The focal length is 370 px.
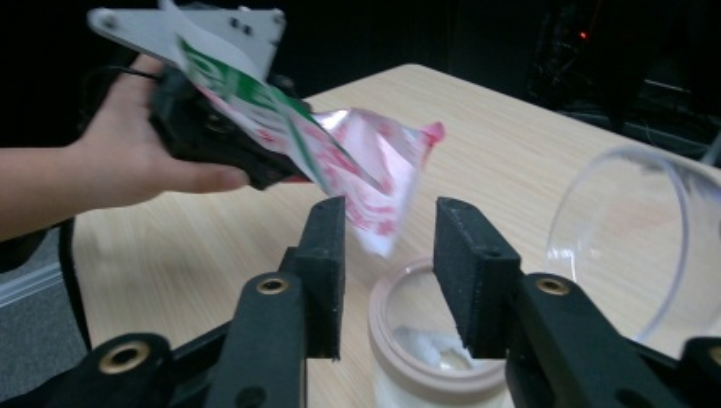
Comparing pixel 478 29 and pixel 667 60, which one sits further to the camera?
pixel 667 60

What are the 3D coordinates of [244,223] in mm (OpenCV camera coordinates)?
(-120, 21, 382)

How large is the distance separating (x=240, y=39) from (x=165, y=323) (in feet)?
0.757

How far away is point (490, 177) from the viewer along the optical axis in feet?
1.386

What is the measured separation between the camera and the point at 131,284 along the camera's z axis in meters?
0.327

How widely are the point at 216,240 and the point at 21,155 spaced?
0.538ft

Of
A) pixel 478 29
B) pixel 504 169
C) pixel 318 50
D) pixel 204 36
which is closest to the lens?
pixel 204 36

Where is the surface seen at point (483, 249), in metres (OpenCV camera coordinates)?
(0.026, 0.009, 0.077)

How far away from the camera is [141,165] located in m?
0.225

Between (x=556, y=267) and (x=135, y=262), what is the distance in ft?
1.155

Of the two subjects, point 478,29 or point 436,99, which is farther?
point 478,29

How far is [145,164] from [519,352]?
0.754 ft

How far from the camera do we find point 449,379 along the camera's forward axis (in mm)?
159

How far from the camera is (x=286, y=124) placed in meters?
0.188

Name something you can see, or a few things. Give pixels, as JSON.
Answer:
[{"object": "jar", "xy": [429, 361]}]

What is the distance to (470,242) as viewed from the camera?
80mm

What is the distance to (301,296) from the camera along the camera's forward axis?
2.66 inches

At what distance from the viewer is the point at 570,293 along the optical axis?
67 millimetres
